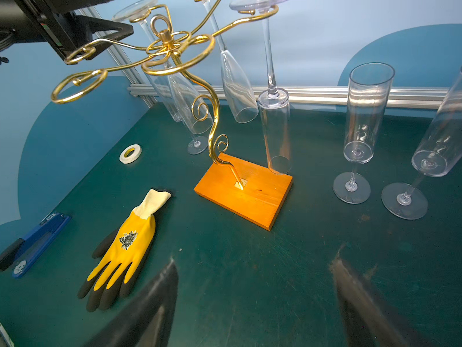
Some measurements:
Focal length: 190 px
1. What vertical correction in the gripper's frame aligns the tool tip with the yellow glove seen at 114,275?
You'd move 27.9 centimetres down.
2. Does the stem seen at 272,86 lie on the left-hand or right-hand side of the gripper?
Right, judging by the image.
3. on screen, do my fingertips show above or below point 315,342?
The fingertips appear above point 315,342 in the frame.
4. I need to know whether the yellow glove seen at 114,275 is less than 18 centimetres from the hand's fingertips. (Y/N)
N
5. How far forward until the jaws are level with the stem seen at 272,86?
I'd say 22.2 centimetres.
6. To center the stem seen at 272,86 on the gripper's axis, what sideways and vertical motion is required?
The gripper should go 2.7 centimetres right and 5.5 centimetres up.
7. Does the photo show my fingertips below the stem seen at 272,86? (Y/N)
Y.
